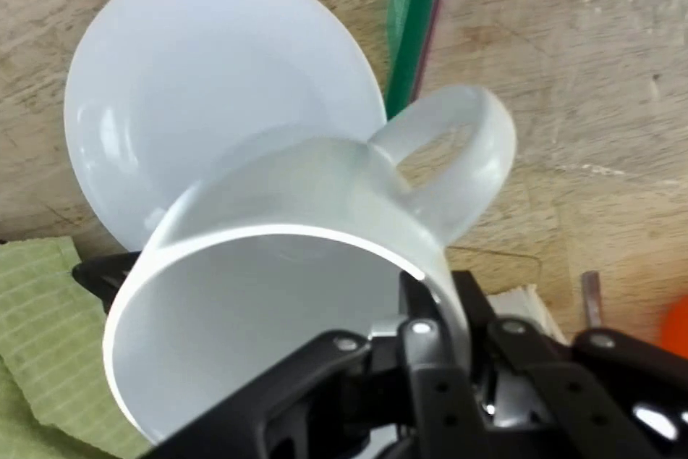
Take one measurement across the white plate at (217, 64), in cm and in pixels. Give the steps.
Physical size ≈ 15.8 cm
Edge pixels: (68, 150), (336, 19)
Apparent size = √((336 - 68)² + (150 - 19)²) = 298 px
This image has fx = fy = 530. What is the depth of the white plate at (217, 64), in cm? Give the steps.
Distance from the camera = focal length × physical size / apparent size = 530 × 15.8 / 298 = 28.1 cm
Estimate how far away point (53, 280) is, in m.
0.30
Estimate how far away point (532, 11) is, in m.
0.26
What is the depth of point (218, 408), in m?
0.10
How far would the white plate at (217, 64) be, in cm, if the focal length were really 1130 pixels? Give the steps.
Distance from the camera = focal length × physical size / apparent size = 1130 × 15.8 / 298 = 59.9 cm
